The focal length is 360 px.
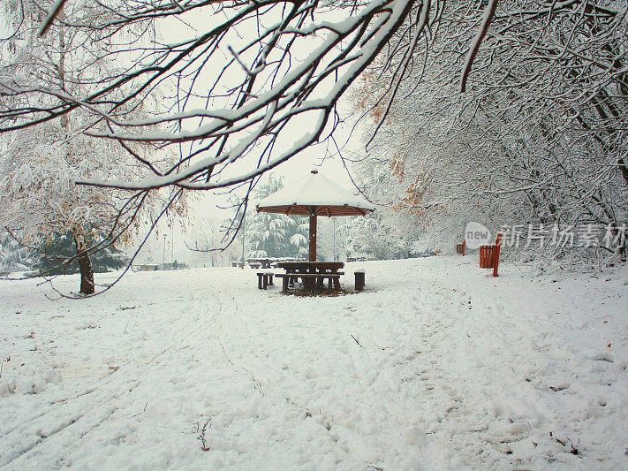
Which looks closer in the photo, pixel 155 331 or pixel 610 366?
pixel 610 366

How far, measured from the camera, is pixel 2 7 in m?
6.03

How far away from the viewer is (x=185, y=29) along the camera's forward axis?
9.10 feet

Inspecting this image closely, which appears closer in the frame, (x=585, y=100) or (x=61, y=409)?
(x=61, y=409)

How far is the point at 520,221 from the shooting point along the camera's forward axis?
11013mm

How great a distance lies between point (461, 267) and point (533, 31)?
1096 centimetres

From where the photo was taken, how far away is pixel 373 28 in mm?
1599

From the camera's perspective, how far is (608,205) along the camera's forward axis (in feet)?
23.3

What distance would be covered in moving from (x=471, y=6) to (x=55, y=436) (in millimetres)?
5354

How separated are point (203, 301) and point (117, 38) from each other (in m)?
7.14

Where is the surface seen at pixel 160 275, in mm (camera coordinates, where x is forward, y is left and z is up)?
(16693, 7272, -1878)

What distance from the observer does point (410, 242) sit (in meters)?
34.0

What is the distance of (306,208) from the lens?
10427 millimetres

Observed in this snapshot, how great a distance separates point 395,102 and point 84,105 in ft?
23.4

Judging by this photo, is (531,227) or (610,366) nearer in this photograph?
(610,366)

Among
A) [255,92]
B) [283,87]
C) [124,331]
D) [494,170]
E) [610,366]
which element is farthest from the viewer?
[494,170]

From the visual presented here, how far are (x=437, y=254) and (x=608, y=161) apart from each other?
83.7 ft

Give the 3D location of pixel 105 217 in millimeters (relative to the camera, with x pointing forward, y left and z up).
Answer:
(7653, 4534, 385)

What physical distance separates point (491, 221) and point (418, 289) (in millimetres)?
6812

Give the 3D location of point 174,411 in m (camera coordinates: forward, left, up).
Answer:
(2.93, 1.16, -1.46)

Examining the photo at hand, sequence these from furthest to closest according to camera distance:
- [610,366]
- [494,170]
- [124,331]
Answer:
[494,170] > [124,331] > [610,366]

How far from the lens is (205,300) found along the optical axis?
873 cm

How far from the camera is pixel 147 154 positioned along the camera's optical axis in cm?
946
